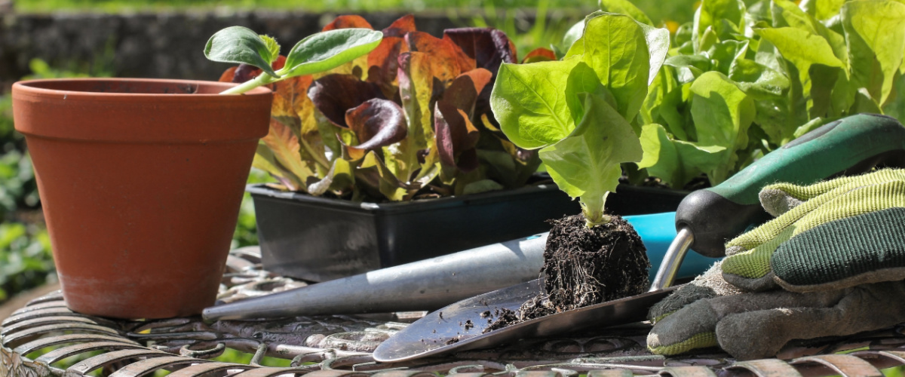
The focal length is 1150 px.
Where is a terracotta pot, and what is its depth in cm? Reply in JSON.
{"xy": [139, 185], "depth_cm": 61.2}
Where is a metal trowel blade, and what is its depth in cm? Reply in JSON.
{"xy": [474, 323], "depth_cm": 55.4}
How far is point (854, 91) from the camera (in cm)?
67.3
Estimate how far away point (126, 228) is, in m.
0.62
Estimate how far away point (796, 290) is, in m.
0.51
